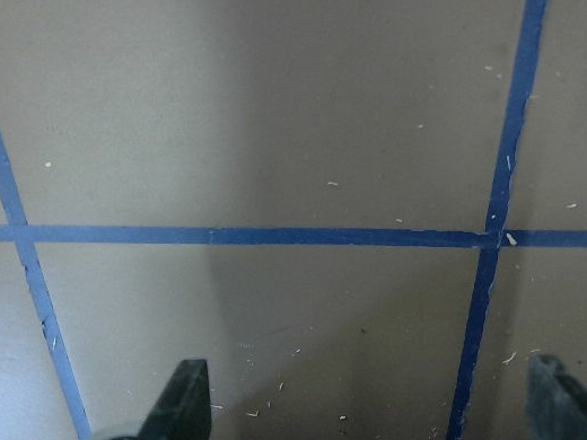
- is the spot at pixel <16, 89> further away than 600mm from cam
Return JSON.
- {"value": false}
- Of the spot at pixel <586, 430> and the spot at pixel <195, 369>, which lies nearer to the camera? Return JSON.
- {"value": "spot at pixel <586, 430>"}
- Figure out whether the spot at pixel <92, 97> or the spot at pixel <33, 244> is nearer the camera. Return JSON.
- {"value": "spot at pixel <92, 97>"}
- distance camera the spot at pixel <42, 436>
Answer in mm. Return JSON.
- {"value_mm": 351}
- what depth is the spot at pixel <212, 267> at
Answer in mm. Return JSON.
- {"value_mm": 280}
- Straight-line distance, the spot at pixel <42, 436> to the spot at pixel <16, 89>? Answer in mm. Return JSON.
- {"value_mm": 230}
